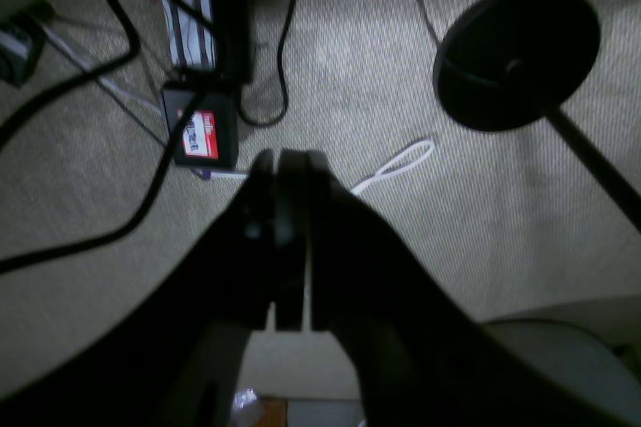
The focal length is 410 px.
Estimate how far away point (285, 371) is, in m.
1.408
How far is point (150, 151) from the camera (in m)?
0.737
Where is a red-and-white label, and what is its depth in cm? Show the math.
Position in the image: (198, 132)
Opposite edges: (197, 111), (201, 156)
Apparent size = sqrt((201 - 197)**2 + (156 - 111)**2) = 45 px
Real size ~ 7.0 cm
Depth = focal length * real size / apparent size = 410 * 7.0 / 45 = 63.8 cm
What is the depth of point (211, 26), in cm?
52.1
